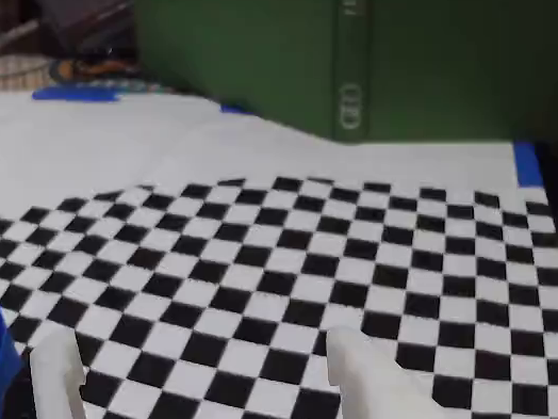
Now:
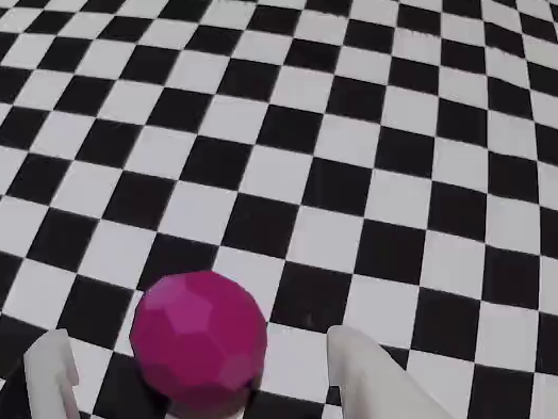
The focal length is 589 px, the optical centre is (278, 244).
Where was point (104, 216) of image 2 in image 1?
out of view
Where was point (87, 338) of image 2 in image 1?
out of view
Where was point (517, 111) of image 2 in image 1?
[497, 377]
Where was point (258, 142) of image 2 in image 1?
out of view
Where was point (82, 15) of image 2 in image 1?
[144, 297]
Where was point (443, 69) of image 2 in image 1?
[439, 350]
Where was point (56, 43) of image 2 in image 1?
[124, 320]
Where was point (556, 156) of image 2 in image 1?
[528, 408]
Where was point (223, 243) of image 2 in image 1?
out of view
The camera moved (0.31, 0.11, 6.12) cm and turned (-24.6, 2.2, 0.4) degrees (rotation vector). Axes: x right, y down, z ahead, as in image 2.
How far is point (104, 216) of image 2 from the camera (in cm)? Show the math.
Match in image 1: out of view, so can't triangulate
Estimated depth ≈ 18.0 cm
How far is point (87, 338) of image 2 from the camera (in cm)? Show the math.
Match in image 1: out of view, so can't triangulate
Estimated depth ≈ 16.0 cm
